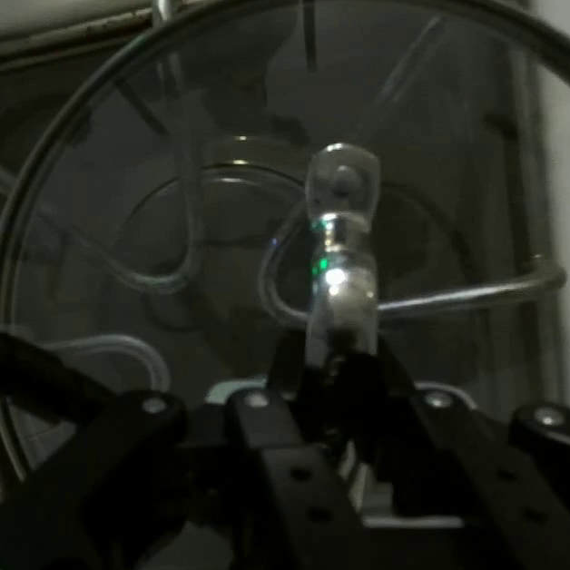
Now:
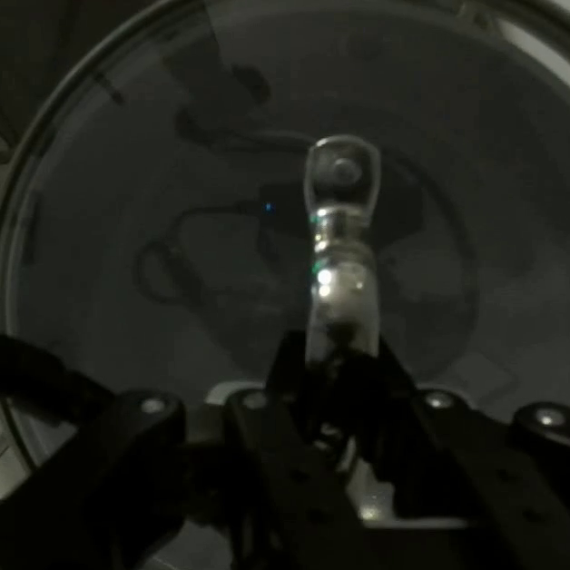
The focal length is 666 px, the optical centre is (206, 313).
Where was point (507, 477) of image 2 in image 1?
on the gripper
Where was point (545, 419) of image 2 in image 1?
on the gripper
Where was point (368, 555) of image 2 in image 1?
on the gripper
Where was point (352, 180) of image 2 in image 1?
moved
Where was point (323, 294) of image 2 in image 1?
moved
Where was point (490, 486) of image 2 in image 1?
on the gripper
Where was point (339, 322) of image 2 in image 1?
moved
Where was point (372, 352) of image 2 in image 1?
on the gripper
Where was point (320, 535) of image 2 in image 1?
on the gripper
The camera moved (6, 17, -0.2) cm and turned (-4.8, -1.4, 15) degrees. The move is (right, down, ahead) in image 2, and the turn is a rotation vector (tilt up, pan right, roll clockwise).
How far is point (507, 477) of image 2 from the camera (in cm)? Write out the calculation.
Match in image 1: it moves with the camera, so can't triangulate
Depth ≈ 9.8 cm
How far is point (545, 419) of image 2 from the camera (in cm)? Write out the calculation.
Match in image 1: it moves with the camera, so can't triangulate
Depth ≈ 12.1 cm
